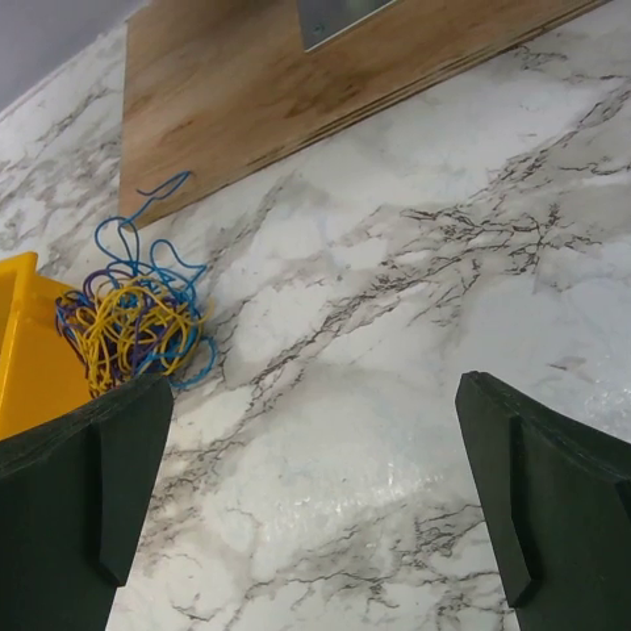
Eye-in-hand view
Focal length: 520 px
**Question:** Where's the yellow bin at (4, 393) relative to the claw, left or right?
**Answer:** Relative to the gripper, the yellow bin at (4, 393) is on the left.

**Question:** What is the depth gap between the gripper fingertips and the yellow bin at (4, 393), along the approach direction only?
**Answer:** The approach depth from the fingertips to the yellow bin at (4, 393) is about 6.7 centimeters.

